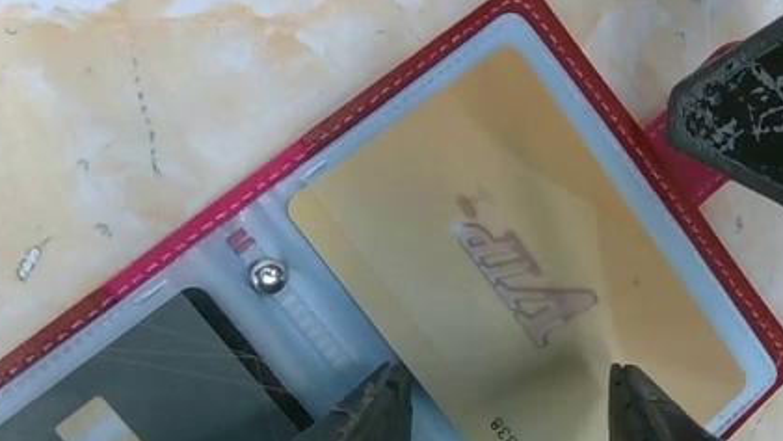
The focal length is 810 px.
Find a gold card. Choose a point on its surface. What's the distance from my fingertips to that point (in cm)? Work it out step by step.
Where the fingertips would meet: pixel (505, 386), depth ≈ 14.9 cm
Gold card: pixel (473, 229), depth ≈ 15.9 cm
Ahead = object depth - fingertip depth = 15.9 - 14.9 = 1.0 cm
Right of the fingertips ≈ -0.6 cm
Down from the fingertips ≈ -2.9 cm
Straight-line distance = √(ahead² + right² + down²) = √(1.0² + (-0.6)² + (-2.9)²) = 3.1 cm
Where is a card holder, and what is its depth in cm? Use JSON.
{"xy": [326, 272], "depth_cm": 15.1}
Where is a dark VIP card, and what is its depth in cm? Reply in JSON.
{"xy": [172, 410], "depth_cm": 14.1}
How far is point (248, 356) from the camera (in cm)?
14.5
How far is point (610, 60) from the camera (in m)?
0.175
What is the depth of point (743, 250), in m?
0.184
